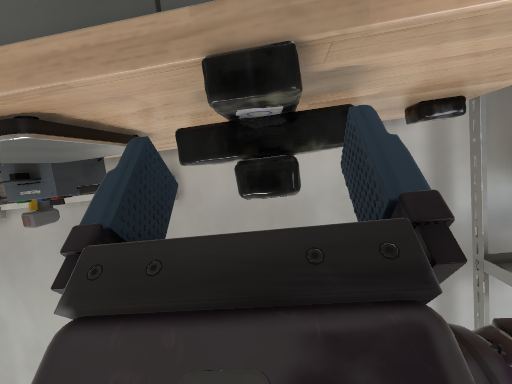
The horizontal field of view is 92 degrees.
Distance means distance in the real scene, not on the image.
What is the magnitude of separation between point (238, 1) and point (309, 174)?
65.3cm

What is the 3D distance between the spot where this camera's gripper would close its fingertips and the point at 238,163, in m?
0.092

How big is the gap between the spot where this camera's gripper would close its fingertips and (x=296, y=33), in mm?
112

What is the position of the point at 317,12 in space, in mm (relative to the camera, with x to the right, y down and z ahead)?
(44, -129, 177)

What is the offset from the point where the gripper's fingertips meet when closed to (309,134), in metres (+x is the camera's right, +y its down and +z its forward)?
(0.053, -0.032, 0.101)

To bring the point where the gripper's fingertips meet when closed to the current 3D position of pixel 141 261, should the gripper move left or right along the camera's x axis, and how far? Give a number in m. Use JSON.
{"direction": "left", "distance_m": 0.029}

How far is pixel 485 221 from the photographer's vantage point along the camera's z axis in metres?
0.675

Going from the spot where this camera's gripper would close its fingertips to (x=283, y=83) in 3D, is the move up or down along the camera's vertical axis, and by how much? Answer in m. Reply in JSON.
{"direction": "up", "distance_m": 0.057}

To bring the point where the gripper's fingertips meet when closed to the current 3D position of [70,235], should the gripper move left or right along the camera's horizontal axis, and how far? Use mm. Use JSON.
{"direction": "left", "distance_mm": 62}

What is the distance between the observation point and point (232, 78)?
0.594 feet

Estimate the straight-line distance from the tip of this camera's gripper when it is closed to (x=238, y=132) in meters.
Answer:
0.114

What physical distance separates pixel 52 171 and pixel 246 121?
1.874ft

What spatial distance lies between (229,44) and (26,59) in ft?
0.566

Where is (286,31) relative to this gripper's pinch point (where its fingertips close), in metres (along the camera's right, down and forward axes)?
(0.025, -0.096, 0.051)

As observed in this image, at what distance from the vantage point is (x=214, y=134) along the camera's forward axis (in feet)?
0.784

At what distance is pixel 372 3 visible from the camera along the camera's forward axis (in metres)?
0.172

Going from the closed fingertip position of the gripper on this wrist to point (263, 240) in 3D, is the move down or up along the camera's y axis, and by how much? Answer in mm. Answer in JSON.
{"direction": "down", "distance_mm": 34}

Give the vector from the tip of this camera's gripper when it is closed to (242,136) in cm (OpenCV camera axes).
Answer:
(-1.0, -3.2, 10.7)

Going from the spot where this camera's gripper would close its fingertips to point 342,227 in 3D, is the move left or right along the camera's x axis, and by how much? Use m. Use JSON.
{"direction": "right", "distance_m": 0.026}

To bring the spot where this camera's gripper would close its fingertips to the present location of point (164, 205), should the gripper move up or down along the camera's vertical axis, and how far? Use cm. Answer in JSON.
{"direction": "down", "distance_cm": 2.8}
